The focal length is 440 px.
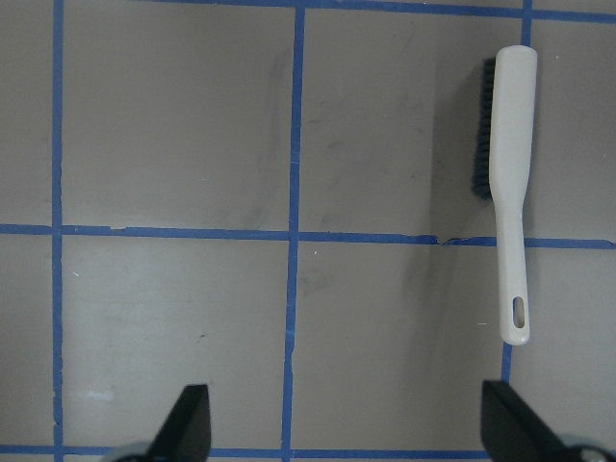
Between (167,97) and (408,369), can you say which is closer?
(167,97)

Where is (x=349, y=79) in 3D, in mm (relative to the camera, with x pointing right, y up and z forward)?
(37, 154, 462)

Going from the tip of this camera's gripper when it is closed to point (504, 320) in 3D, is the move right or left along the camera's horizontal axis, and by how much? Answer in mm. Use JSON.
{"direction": "right", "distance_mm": 161}

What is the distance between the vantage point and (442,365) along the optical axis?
48.7 cm

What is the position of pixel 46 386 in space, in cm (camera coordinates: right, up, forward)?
(-28.5, -16.9, 47.2)

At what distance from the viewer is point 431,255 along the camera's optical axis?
0.478 meters

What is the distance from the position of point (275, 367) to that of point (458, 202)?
26.4cm

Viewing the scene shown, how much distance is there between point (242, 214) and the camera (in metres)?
0.467

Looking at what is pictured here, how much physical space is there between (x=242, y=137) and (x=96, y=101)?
0.496ft

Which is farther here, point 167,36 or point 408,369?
point 408,369

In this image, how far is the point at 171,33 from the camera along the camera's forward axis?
1.480 ft

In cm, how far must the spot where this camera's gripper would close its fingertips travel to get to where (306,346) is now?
32.8

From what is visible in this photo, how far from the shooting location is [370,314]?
1.574 ft

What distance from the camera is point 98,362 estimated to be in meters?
0.473

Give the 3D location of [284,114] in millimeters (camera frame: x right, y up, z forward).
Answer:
(-31, 118, 462)

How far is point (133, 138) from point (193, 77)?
3.47 inches

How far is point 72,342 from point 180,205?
0.609 feet

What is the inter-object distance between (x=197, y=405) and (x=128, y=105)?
401 millimetres

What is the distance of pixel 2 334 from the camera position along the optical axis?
18.36 inches

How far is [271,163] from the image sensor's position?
465 millimetres

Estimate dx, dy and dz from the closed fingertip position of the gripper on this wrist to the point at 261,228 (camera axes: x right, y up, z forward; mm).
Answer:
(-66, 59, 310)

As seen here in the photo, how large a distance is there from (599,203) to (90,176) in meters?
0.540

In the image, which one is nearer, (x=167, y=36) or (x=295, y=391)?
(x=167, y=36)

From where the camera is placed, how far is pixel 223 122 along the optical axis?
0.460 meters

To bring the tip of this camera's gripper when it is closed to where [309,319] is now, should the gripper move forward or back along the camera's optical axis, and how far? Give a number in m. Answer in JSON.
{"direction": "forward", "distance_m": 0.318}
